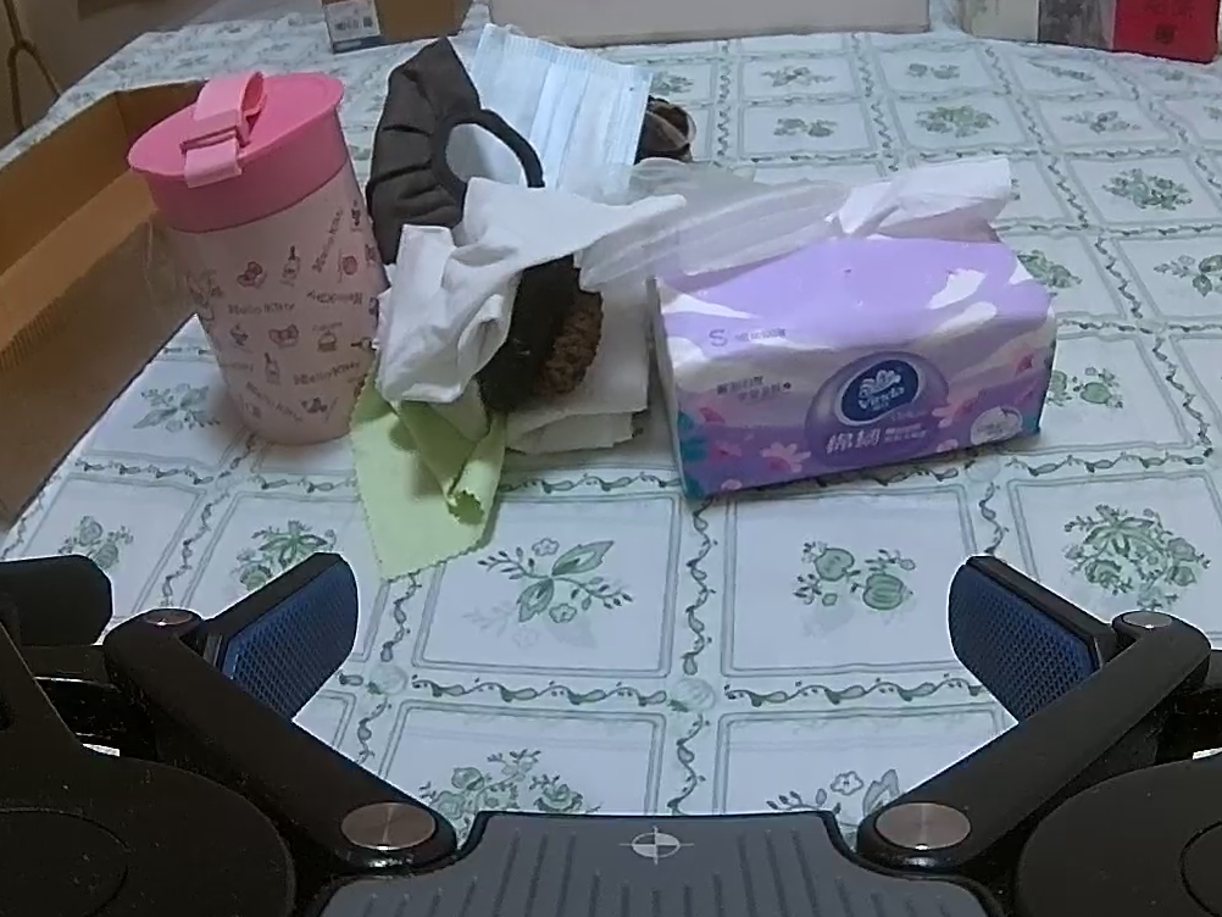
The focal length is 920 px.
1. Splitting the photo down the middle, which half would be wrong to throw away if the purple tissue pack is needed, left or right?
right
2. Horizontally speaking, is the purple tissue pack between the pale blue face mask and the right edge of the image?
yes
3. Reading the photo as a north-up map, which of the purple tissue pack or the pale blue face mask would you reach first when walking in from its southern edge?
the purple tissue pack
